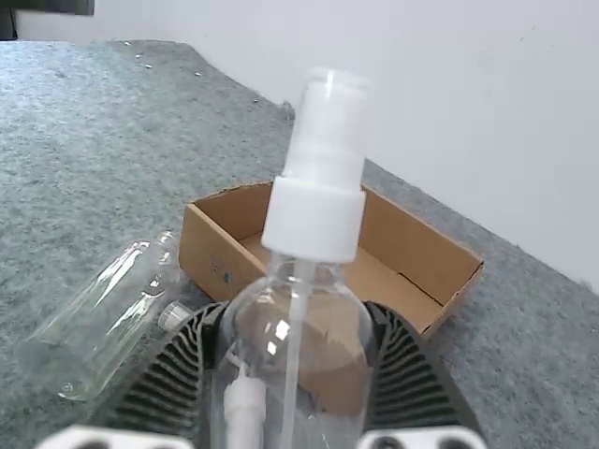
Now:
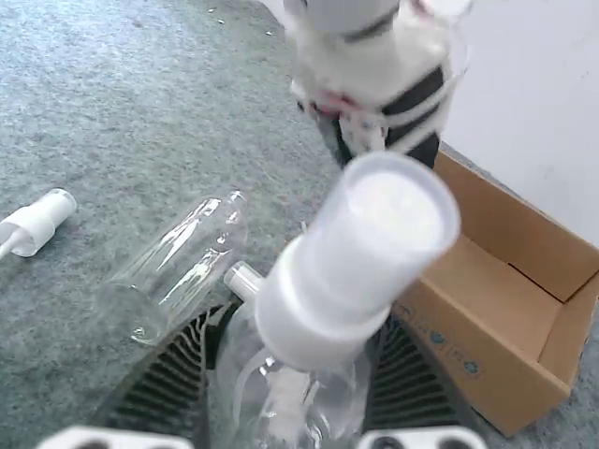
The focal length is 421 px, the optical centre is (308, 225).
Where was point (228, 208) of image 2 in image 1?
[159, 249]
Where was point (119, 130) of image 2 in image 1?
[43, 182]
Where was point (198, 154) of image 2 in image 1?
[129, 199]
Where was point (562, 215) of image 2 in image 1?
[488, 221]
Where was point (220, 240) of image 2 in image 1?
[153, 283]
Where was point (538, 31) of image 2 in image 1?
[444, 56]
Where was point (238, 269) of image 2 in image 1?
[172, 310]
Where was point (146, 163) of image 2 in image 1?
[73, 213]
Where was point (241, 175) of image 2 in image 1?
[174, 215]
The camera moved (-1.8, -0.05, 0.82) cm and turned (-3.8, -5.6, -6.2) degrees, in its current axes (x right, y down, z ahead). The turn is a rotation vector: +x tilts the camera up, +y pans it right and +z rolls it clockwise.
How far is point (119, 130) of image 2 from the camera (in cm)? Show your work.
In image 1: (43, 182)
Lens distortion: small
Without the rotation = (43, 182) rotated by (3.8, 5.6, 6.2) degrees = (102, 132)
Disparity in x = 102 - 119 = -17 px
Pixels from centre = 102 - 308 = -206 px
Depth = (focal length * move right - pixels from centre * move ahead) / disparity = (421 * (-1.8) - (-206) * 0.82) / (-17) = (-757.8 - (-168.92)) / (-17) = -588.88 / (-17) = 34.6 cm
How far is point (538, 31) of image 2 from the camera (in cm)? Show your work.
In image 1: (444, 56)
Lens distortion: small
Without the rotation = (444, 56) rotated by (3.8, 5.6, 6.2) degrees = (516, 34)
Disparity in x = 516 - 538 = -22 px
Pixels from centre = 516 - 308 = 208 px
Depth = (focal length * move right - pixels from centre * move ahead) / disparity = (421 * (-1.8) - 208 * 0.82) / (-22) = (-757.8 - 170.56) / (-22) = -928.36 / (-22) = 42.2 cm
